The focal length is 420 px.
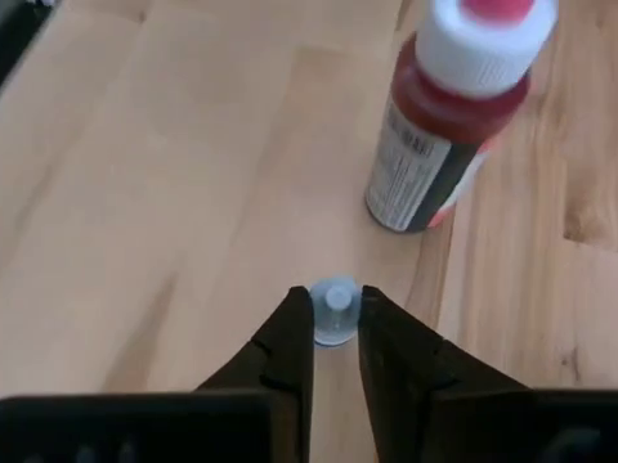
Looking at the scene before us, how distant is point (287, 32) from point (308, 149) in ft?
0.235

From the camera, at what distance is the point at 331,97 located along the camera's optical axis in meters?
0.198

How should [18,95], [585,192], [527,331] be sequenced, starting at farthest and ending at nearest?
[18,95], [585,192], [527,331]

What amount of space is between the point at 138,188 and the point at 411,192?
0.116m

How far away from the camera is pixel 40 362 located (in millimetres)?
153

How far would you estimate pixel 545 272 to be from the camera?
0.166m

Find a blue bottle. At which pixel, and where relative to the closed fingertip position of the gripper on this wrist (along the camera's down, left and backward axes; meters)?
(332,309), offset (0.000, 0.002, 0.011)

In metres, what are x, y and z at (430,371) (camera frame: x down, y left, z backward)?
(0.021, -0.019, -0.064)

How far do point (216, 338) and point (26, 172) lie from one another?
0.118 meters

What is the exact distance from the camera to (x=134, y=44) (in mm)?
212

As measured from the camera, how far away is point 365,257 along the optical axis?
0.551 feet

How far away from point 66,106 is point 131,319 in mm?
114

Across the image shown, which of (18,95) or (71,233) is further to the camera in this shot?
(18,95)

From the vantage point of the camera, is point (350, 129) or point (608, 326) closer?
point (608, 326)

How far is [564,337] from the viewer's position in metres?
0.156

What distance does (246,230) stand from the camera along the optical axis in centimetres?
17.2

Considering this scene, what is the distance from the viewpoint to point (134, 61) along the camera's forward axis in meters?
0.207

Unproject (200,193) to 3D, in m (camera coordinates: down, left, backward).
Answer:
(-0.016, 0.047, -0.179)
